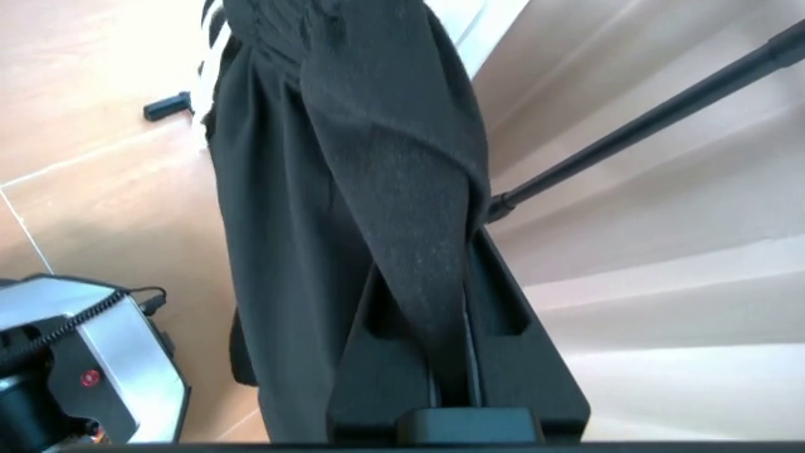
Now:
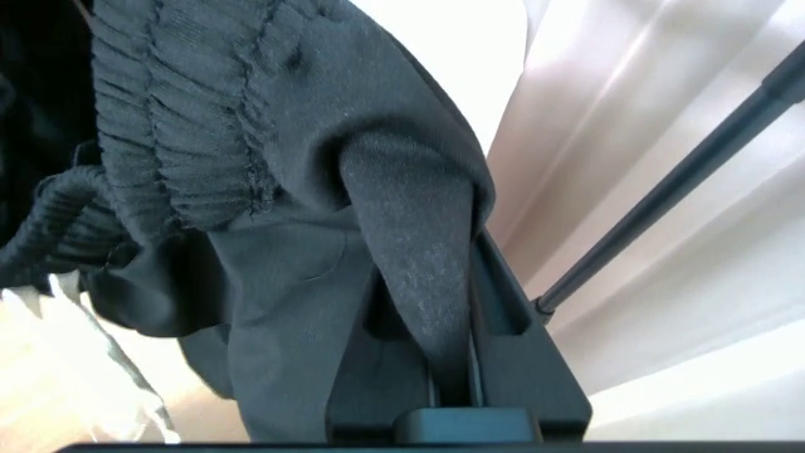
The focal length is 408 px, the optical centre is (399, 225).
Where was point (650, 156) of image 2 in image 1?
[641, 87]
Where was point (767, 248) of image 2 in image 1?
[697, 190]
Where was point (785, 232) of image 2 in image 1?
[715, 179]
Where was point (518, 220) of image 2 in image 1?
[497, 121]
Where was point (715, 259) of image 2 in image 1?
[653, 191]
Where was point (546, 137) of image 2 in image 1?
[551, 45]
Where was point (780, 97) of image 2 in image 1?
[775, 58]
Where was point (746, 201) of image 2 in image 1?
[697, 148]
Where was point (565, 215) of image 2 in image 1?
[545, 125]
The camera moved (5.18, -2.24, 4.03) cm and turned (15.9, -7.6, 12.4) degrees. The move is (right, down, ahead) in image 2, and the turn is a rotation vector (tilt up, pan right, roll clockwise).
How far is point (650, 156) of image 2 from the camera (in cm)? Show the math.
In image 1: (641, 87)
Lens distortion: small
Without the rotation = (641, 87) rotated by (-15.9, 7.6, -12.4) degrees = (674, 144)
Parallax in x = 674 - 650 = 24 px
Pixels from centre = 674 - 399 = 275 px
Depth = (focal length * move right - pixels from centre * move ahead) / parallax = (408 * 5.18 - 275 * 4.03) / 24 = (2113.44 - 1108.25) / 24 = 1005.19 / 24 = 41.9 cm
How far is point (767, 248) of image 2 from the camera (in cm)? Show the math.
In image 1: (697, 190)
Lens distortion: too large to triangulate
Estimated depth ~ 42.7 cm
